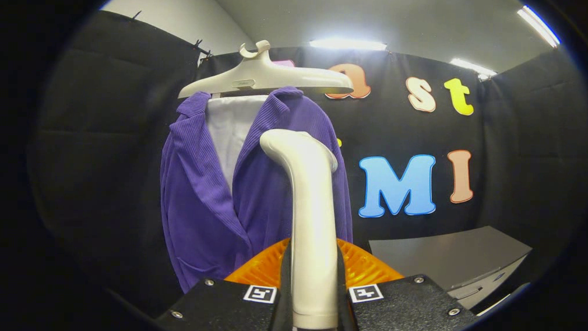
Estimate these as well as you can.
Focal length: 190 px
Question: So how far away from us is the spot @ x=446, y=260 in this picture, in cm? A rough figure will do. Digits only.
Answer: 31

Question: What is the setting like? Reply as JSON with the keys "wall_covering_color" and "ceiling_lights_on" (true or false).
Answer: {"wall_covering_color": "black", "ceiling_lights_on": true}

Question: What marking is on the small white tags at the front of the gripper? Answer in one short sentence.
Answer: They have black, blocky square patterns printed on them.

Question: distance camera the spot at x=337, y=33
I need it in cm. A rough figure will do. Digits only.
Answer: 225

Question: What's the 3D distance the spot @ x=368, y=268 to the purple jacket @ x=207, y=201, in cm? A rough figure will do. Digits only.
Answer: 26

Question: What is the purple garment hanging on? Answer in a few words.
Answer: A white clothes hanger

